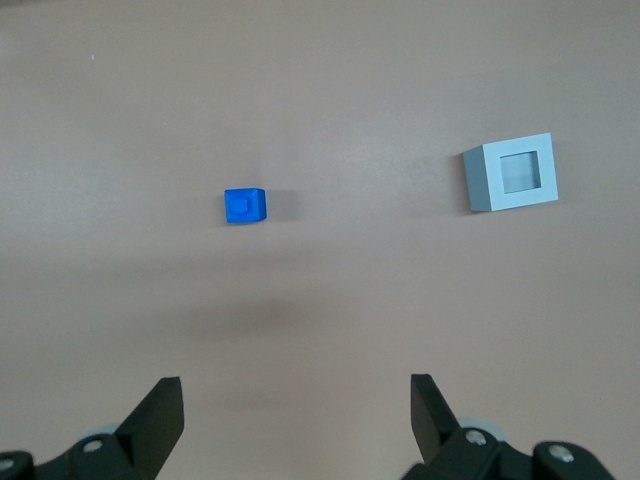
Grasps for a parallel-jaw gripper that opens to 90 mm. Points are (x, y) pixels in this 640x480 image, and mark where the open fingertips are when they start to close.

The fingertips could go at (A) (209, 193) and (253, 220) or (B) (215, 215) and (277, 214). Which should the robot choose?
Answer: B

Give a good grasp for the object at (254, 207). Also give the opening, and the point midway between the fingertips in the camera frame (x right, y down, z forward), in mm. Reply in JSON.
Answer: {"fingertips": [[223, 207], [269, 203]], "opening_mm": 66, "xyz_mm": [-111, -50, 548]}

